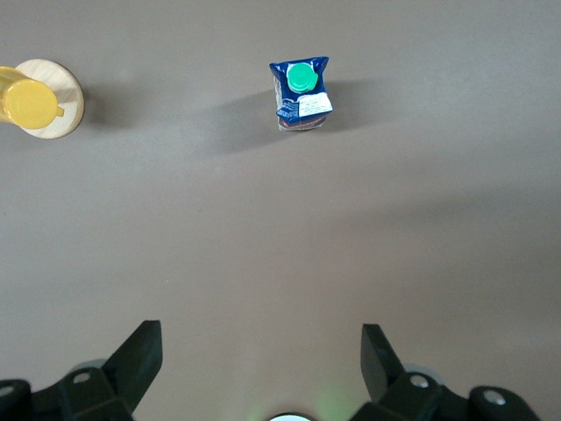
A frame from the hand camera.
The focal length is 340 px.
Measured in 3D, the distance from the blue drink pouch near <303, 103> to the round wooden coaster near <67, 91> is 0.432m.
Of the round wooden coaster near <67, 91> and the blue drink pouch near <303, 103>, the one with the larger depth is the round wooden coaster.
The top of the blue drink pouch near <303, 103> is 0.203m above the table.
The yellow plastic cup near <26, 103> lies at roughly 0.441m from the camera.
